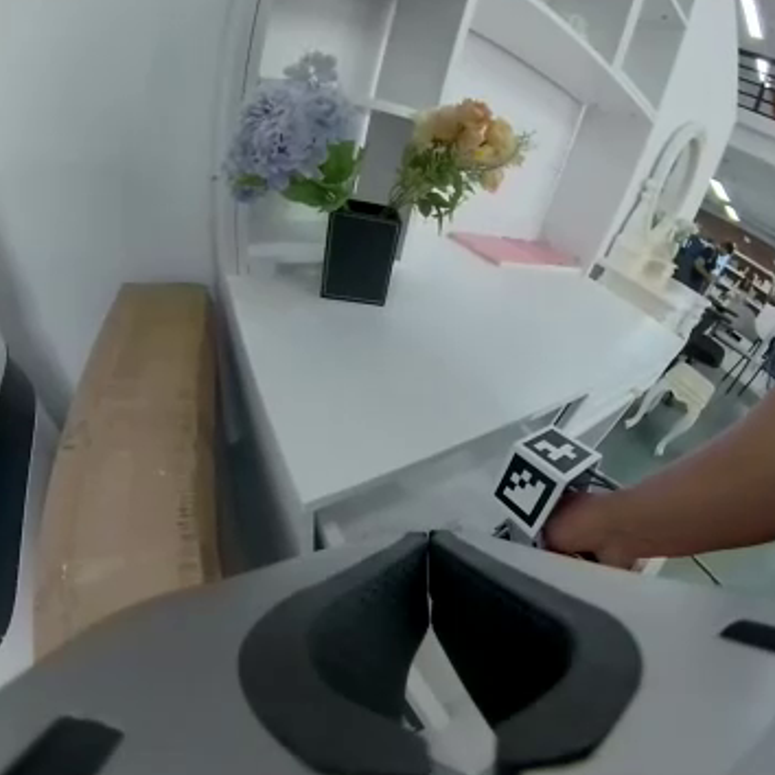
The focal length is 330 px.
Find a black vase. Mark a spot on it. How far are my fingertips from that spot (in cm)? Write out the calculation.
Where the fingertips would meet: at (451, 532), depth ≈ 11.0 cm
Black vase: at (360, 248), depth ≈ 38.7 cm
Ahead = object depth - fingertip depth = 38.7 - 11.0 = 27.7 cm
Right of the fingertips ≈ -9.2 cm
Down from the fingertips ≈ -21.6 cm
Distance = √(ahead² + right² + down²) = √(27.7² + (-9.2)² + (-21.6)²) = 36.3 cm
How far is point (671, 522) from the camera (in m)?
0.212
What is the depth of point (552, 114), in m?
0.770
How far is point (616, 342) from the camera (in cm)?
60.9
